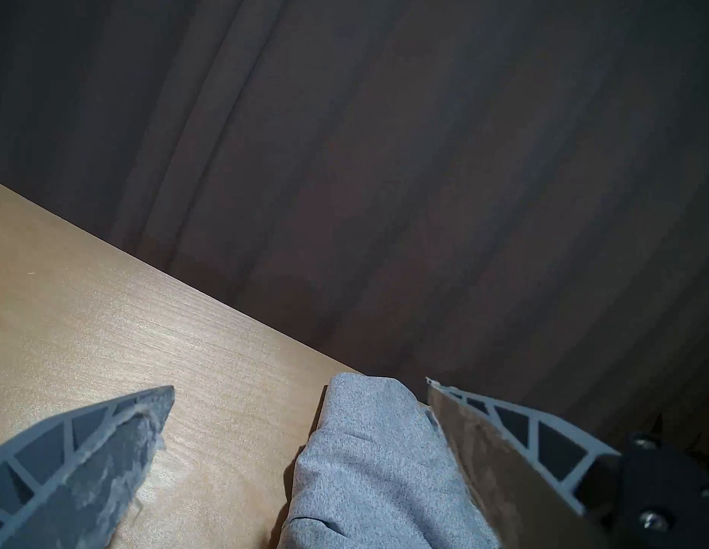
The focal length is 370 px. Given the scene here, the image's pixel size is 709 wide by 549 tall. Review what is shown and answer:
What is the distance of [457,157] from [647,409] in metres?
1.122

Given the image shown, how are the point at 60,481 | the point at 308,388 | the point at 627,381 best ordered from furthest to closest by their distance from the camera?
the point at 627,381
the point at 308,388
the point at 60,481

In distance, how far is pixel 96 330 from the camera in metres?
0.234

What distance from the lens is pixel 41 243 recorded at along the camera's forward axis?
26.1 centimetres

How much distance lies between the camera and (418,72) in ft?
2.428

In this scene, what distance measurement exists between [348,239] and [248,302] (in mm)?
310

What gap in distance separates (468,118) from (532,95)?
144 millimetres

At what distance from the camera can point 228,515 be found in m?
0.189

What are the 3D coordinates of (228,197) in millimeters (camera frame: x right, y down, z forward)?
(-282, -179, 815)

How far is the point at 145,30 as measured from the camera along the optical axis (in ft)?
2.121

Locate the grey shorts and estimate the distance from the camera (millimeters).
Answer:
(376, 494), 223 millimeters

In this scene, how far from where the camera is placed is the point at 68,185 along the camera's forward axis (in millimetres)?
761

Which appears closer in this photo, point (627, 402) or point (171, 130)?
point (171, 130)

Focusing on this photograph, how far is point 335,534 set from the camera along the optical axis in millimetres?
175

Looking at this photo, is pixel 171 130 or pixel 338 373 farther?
pixel 171 130

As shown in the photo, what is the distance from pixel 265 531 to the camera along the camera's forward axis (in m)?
0.194

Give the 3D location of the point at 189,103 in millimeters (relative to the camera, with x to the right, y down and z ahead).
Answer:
(-337, -361, 719)

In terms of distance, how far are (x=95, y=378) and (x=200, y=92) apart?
27.19 inches
